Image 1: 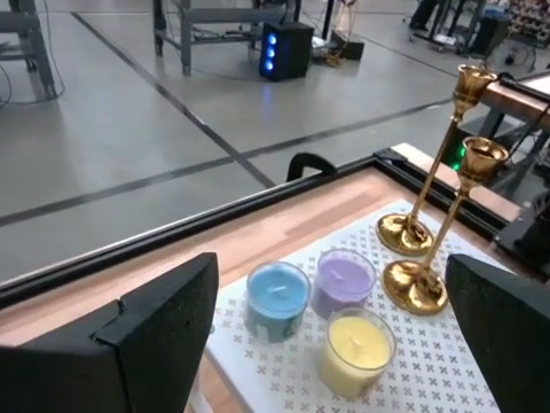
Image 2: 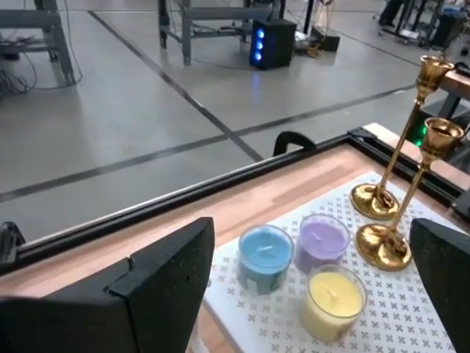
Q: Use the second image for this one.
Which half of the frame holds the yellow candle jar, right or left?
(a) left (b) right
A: b
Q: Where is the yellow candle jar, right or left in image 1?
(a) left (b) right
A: b
